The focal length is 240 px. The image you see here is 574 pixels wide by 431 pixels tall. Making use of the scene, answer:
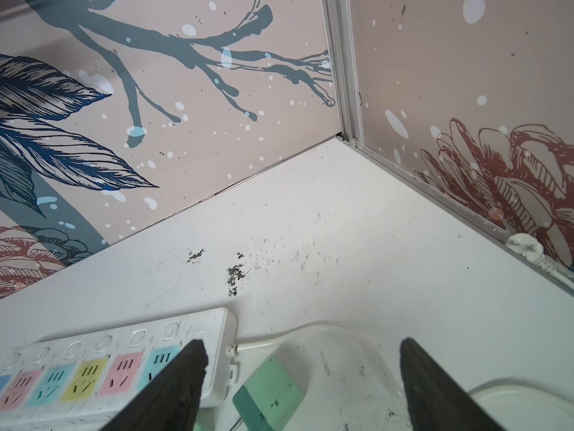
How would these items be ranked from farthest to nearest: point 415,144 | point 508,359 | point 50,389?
point 415,144
point 50,389
point 508,359

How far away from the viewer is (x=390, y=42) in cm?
34.3

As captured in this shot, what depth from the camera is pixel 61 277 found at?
459 mm

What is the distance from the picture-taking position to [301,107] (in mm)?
513

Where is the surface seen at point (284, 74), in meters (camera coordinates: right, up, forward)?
(-0.004, 0.259, 0.471)

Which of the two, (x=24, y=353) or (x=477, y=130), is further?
(x=24, y=353)

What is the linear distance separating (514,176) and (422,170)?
0.497ft

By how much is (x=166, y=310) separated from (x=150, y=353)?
7.7 cm

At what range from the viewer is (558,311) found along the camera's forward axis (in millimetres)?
193

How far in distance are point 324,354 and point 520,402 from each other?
0.148m

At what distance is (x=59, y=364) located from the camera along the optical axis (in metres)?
0.284

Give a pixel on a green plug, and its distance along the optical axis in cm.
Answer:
(268,392), 19.9 cm

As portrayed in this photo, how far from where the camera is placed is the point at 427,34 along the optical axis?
0.280m

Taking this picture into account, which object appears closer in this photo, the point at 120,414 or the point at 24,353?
the point at 120,414

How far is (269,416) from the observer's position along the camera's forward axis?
0.618 ft

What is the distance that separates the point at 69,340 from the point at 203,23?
45.7 cm

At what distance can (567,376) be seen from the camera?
0.166 m

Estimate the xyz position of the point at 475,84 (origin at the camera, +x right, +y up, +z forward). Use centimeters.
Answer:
(20.8, 13.6, 25.1)
